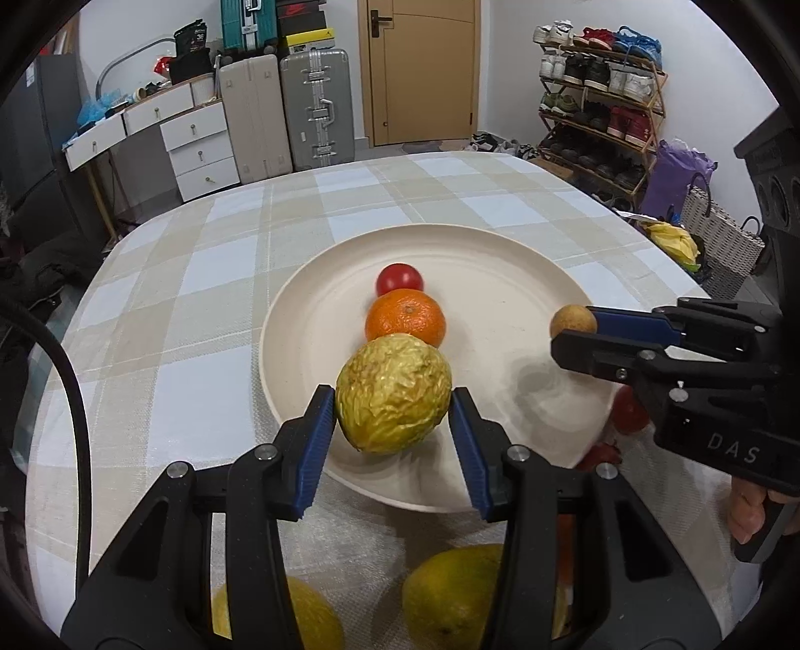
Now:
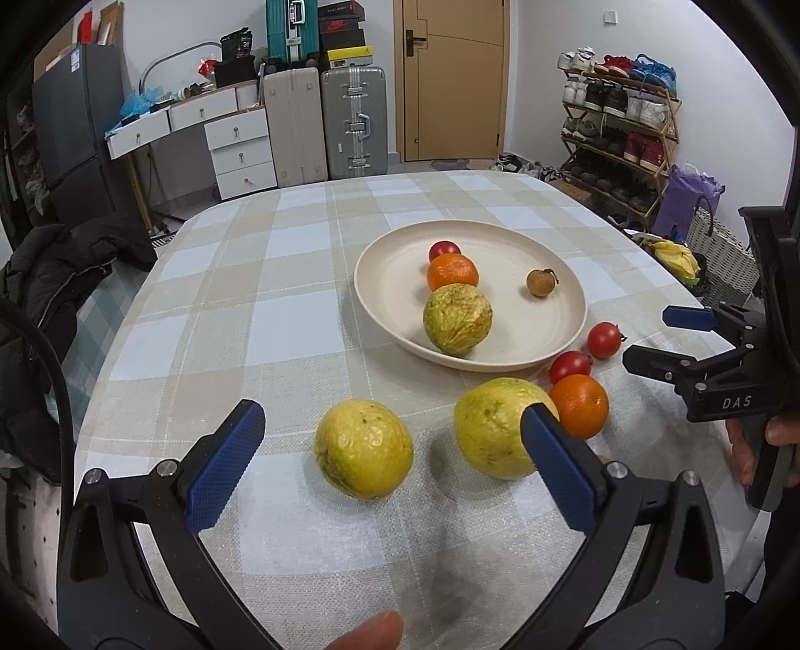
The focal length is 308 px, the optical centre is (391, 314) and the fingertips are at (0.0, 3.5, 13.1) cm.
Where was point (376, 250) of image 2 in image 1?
[303, 282]
